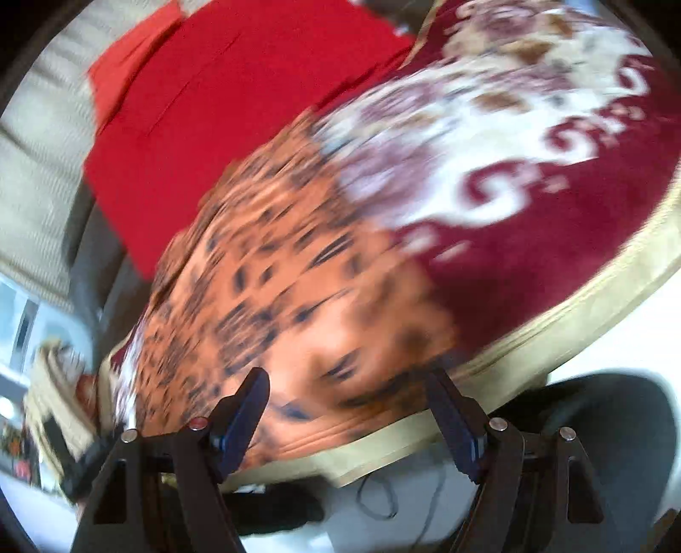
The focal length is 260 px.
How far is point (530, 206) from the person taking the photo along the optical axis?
13.2 centimetres

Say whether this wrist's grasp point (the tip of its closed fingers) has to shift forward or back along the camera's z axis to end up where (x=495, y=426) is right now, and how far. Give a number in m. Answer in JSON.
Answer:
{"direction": "back", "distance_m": 0.062}

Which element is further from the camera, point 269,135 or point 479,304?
point 269,135

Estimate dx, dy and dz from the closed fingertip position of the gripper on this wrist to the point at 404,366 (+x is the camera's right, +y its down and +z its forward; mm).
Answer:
(32, 1, 11)

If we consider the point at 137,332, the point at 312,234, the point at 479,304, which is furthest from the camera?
the point at 137,332

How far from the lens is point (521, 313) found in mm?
131

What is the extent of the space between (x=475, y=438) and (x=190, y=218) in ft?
2.076

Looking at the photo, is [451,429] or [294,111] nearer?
[451,429]

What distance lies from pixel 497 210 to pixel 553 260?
1.89 inches

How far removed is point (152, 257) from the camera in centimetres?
53.4

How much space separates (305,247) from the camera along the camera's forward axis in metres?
0.203

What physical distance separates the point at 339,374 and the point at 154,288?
47.3cm

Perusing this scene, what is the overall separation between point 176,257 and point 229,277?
0.251m

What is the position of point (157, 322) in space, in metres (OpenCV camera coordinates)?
(-0.320, 0.040, 0.369)

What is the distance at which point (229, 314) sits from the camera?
8.45 inches

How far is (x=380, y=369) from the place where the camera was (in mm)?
146

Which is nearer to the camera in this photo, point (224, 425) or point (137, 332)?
point (224, 425)

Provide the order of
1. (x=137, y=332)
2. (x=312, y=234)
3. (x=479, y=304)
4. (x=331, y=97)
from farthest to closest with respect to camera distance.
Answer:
(x=137, y=332) → (x=331, y=97) → (x=312, y=234) → (x=479, y=304)

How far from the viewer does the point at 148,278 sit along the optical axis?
21.88 inches

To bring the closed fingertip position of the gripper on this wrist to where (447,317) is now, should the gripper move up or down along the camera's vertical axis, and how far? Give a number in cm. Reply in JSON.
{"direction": "up", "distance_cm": 2.6}

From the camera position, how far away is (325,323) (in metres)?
0.168

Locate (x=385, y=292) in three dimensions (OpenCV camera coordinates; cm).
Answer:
(2.4, -0.4, 15.3)

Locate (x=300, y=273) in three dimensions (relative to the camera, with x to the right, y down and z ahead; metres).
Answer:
(-0.032, -0.019, 0.194)

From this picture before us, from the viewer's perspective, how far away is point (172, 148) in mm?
435

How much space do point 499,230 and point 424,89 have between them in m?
0.245

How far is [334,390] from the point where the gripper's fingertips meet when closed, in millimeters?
34

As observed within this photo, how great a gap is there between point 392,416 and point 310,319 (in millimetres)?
82
